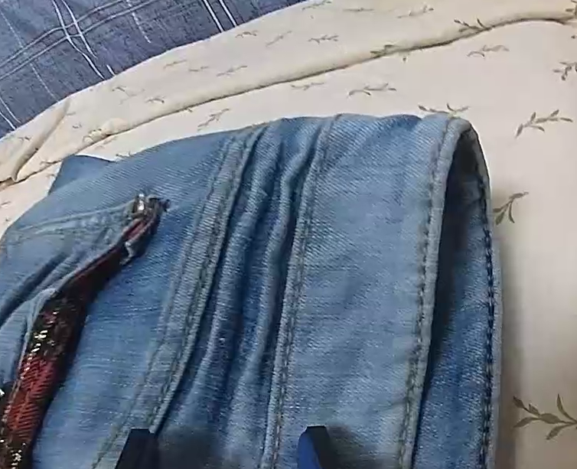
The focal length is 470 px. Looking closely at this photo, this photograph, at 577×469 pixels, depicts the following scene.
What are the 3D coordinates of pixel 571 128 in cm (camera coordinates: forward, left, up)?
(17.4, -12.3, 5.1)

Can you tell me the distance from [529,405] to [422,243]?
59 millimetres

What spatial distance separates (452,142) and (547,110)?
93 millimetres

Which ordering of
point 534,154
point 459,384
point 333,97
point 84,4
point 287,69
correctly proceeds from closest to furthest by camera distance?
point 459,384
point 534,154
point 333,97
point 287,69
point 84,4

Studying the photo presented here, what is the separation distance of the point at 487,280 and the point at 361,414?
53mm

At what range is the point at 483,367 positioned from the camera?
0.367ft

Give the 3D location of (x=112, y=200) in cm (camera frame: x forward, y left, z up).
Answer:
(18.5, 7.2, 1.5)

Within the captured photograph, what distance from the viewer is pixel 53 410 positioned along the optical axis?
0.464ft

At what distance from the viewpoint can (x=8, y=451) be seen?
0.128m

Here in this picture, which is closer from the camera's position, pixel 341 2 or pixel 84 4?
pixel 341 2

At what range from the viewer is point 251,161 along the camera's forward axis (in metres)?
0.164

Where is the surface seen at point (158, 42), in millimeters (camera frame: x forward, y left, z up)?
(432, 123, 197)

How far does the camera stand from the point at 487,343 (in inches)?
4.55

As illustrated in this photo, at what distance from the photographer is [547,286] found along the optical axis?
0.458 feet

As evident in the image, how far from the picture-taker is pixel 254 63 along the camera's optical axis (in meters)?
0.339

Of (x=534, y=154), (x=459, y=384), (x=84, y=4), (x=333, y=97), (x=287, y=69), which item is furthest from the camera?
(x=84, y=4)

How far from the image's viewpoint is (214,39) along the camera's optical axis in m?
0.415

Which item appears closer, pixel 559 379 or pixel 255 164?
pixel 559 379

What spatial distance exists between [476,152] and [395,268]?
0.169 ft

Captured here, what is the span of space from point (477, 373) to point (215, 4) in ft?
1.331

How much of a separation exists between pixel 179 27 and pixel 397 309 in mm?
403

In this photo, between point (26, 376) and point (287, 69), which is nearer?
point (26, 376)

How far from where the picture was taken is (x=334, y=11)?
34.2 cm
